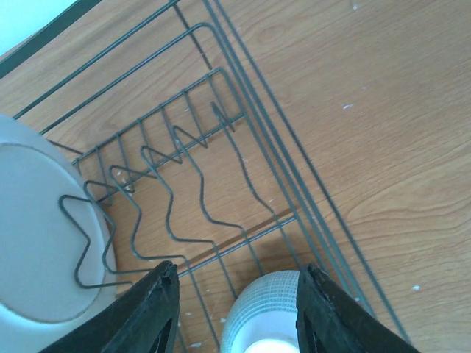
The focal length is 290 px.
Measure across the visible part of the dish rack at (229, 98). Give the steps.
True span ≈ 21.3 cm
Opposite edges: (80, 285), (309, 158)
Span in the image = √((309 − 80)² + (285 − 158)²) = 262 px
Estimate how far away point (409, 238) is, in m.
0.220
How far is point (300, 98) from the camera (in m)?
0.267
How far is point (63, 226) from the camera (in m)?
0.229
